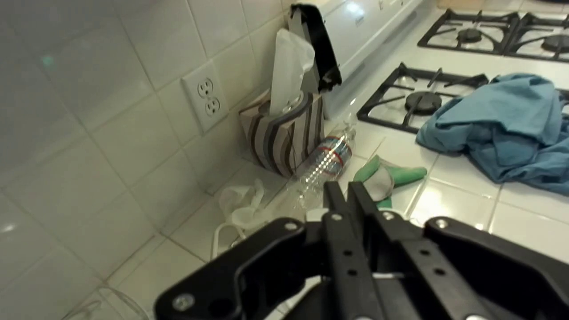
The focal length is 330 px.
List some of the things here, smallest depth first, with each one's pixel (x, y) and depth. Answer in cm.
blue cloth: [513, 127], 55.1 cm
white electrical outlet: [202, 86], 55.7 cm
striped tissue box: [279, 144], 57.4 cm
clear plastic bottle: [328, 161], 58.0 cm
black plastic part: [326, 62], 67.1 cm
black stove grate: [476, 81], 79.3 cm
black stove grate: [557, 44], 86.1 cm
black stove grate: [507, 23], 99.7 cm

